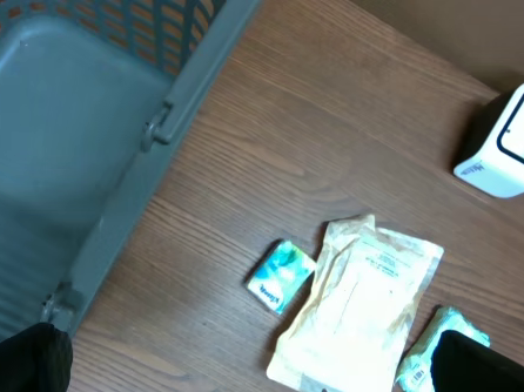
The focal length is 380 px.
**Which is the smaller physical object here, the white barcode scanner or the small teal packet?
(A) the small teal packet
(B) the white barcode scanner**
(A) the small teal packet

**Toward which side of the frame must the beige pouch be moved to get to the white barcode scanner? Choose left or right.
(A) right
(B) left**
(A) right

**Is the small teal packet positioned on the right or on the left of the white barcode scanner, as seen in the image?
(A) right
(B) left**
(B) left

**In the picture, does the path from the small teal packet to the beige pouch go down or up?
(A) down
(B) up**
(A) down

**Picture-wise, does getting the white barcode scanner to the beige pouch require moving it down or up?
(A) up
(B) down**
(B) down

